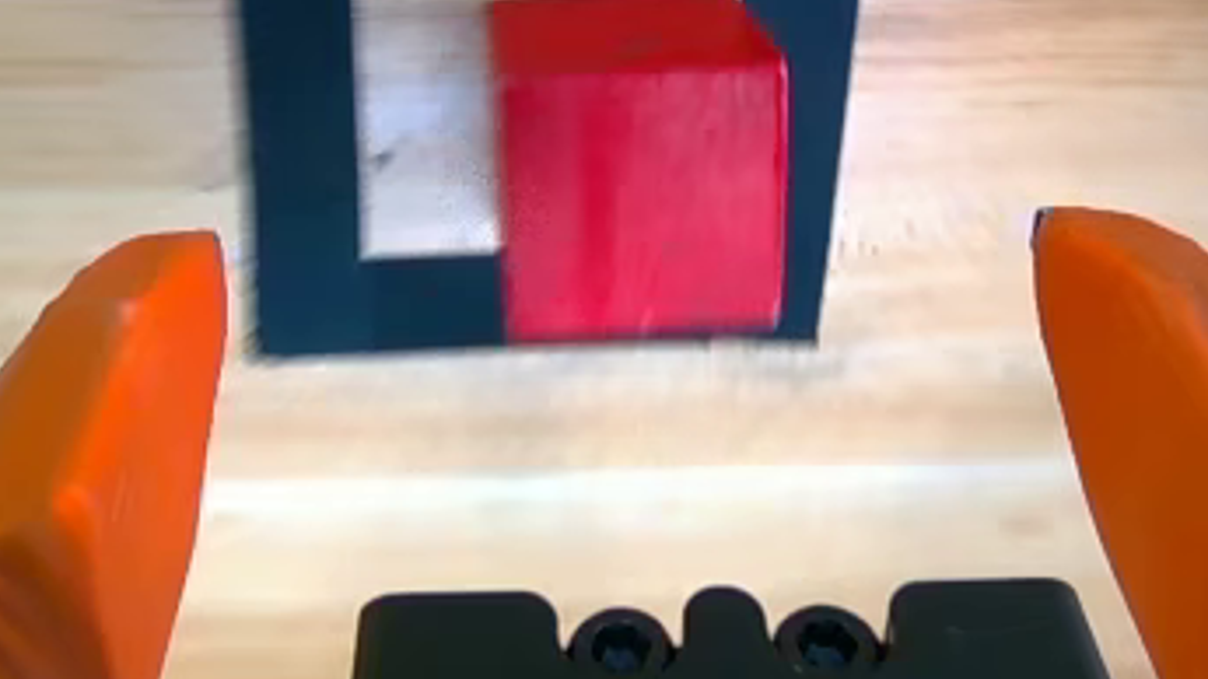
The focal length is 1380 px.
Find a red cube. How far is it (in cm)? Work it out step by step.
Position in the image: (639, 99)
Edges: (501, 171), (784, 156)
Span in pixels = sqrt((784 - 501)^2 + (171 - 156)^2) = 283 px
Real span ≈ 3.8 cm
Depth = focal length * real span / span in pixels = 1380 * 3.8 / 283 = 18.5 cm
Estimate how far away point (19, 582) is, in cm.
9.5
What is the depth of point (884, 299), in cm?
25.1
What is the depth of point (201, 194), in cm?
23.2
